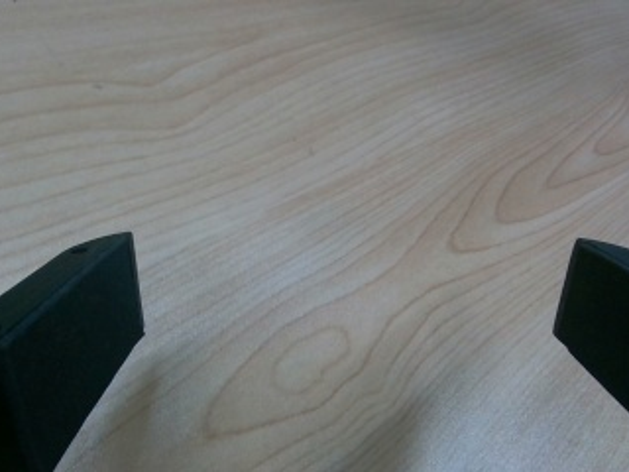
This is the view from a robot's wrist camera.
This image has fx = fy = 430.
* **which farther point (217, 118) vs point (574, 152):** point (574, 152)
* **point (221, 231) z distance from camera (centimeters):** 13.1
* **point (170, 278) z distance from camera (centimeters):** 11.8
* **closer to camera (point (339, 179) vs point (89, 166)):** point (89, 166)
